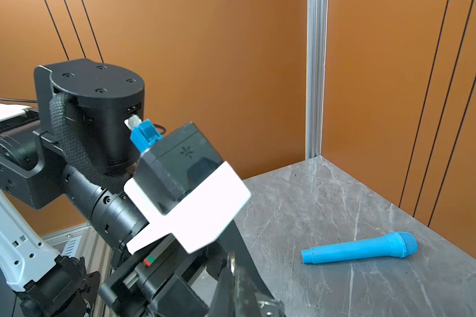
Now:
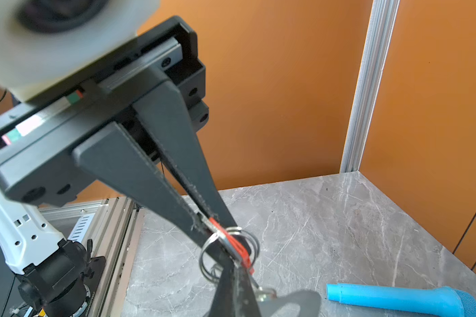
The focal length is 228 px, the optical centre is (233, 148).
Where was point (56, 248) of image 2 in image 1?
[53, 264]
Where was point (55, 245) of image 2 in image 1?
[52, 261]
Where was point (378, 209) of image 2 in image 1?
[339, 184]
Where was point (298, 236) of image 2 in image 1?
[275, 218]
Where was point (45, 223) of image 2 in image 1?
[41, 242]
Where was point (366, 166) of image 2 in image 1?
[326, 150]
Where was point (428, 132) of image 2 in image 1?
[365, 112]
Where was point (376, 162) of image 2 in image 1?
[333, 144]
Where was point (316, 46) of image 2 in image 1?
[267, 52]
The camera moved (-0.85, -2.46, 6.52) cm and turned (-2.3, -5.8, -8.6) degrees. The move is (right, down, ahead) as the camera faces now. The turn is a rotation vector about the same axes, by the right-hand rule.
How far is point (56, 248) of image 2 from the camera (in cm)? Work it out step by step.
In image 1: (53, 264)
Lens distortion: small, but non-square pixels can throw off triangulation
Depth ≈ 36.1 cm
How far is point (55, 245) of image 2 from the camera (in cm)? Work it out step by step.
In image 1: (52, 261)
Lens distortion: small, but non-square pixels can throw off triangulation
Depth ≈ 36.1 cm
